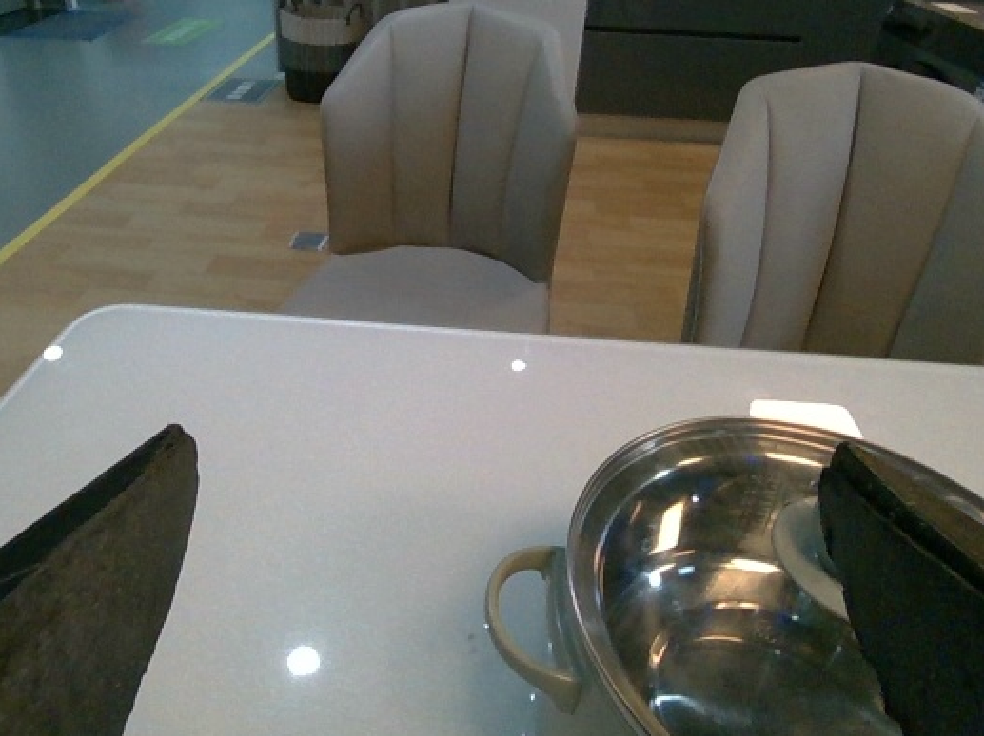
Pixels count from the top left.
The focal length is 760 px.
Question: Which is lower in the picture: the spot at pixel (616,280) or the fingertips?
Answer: the fingertips

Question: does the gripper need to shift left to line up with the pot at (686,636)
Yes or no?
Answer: no

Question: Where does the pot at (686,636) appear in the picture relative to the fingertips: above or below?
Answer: below

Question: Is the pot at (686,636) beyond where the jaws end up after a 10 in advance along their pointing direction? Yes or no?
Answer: no

